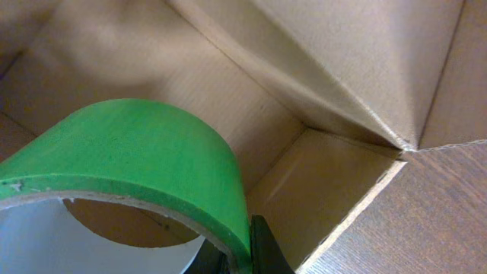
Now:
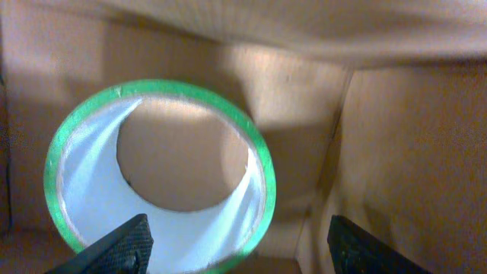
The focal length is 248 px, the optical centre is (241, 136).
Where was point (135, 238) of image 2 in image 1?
on the gripper
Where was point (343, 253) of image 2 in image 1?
on the gripper
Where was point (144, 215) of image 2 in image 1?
on the gripper
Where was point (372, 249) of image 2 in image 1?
on the gripper
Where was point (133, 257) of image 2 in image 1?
on the gripper
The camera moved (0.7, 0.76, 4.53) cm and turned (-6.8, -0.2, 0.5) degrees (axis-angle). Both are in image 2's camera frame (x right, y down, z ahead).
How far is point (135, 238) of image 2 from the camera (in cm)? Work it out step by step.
Same point in image 1: it moves with the camera, so can't triangulate
Estimated depth ≈ 8.0 cm
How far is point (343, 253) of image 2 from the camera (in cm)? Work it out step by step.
Same point in image 1: it moves with the camera, so can't triangulate
Estimated depth ≈ 8.2 cm
